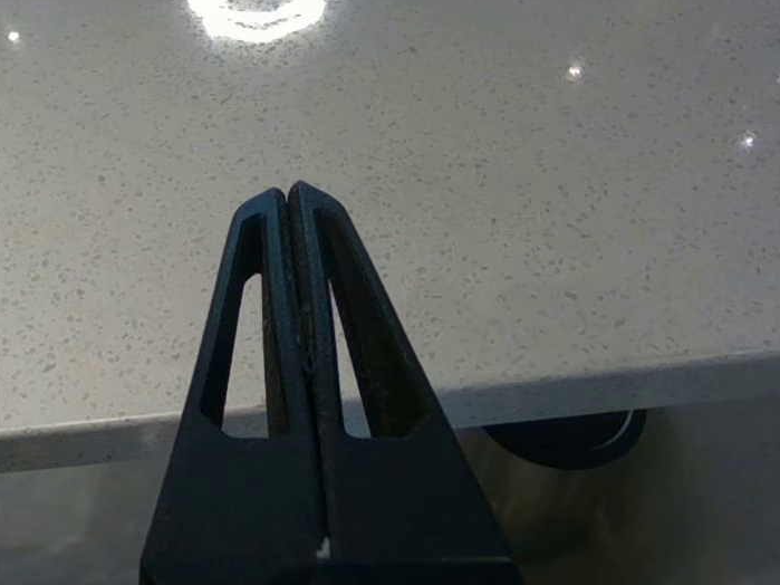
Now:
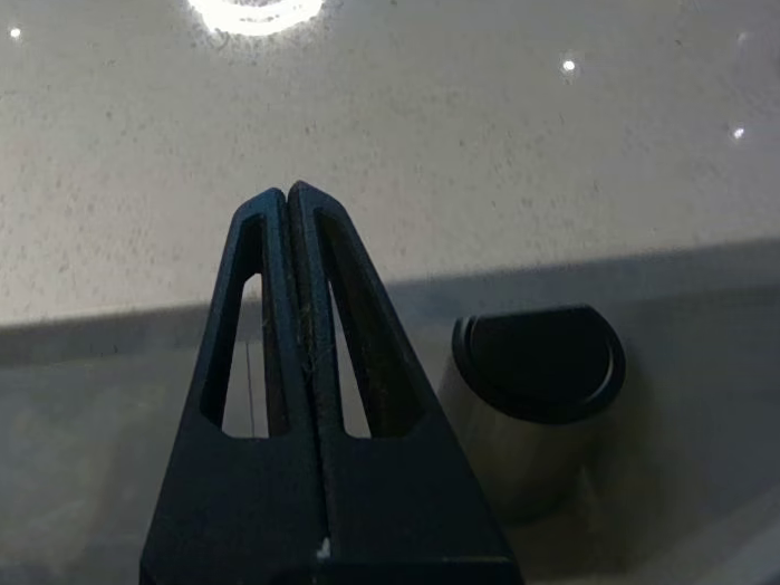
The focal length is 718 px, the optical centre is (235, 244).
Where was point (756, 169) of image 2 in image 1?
out of view
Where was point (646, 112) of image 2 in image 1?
[699, 183]
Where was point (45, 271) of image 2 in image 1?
[31, 365]
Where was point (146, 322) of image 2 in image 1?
[143, 427]
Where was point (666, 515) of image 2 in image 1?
[689, 563]
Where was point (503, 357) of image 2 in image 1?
hidden
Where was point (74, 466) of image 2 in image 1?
[72, 497]
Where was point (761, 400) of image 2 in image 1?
out of view
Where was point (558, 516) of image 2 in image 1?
[573, 555]
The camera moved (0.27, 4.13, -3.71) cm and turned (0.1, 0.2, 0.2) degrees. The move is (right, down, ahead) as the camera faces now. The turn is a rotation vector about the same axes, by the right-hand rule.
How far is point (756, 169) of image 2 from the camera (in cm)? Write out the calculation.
In image 1: out of view, so can't triangulate
Depth ≈ 34.4 cm
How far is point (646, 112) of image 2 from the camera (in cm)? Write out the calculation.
In image 1: (699, 183)
Lens distortion: small
Without the rotation = (699, 183) rotated by (-0.1, -0.2, -0.2) degrees = (695, 183)
Shift in y = 183 − 112 = 71 px
Pixels from centre = 183 − 244 = -61 px
Depth = (focal length × move down − pixels from centre × move ahead) / shift = (718 × 4.13 − (-61) × (-3.71)) / 71 = (2965.34 − 226.31) / 71 = 2739.03 / 71 = 38.6 cm
